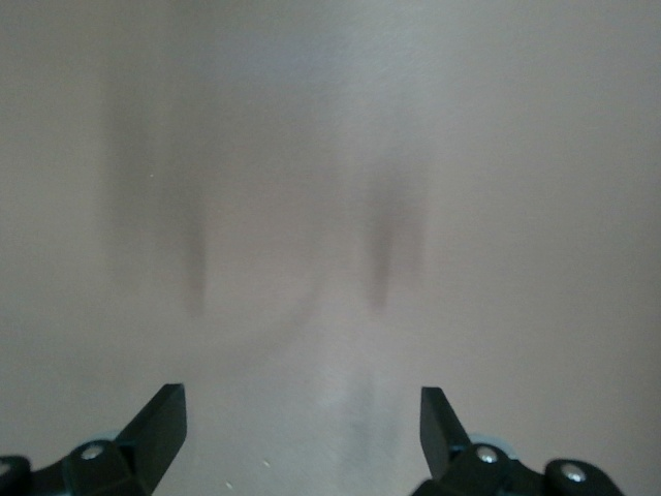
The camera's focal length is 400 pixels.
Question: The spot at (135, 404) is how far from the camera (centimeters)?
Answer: ~20.2 cm

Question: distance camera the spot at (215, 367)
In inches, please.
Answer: ~8.0 in

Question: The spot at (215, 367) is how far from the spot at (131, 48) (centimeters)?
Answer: ~15.9 cm

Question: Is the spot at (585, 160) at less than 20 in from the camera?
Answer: Yes

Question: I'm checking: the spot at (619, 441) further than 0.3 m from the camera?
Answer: No

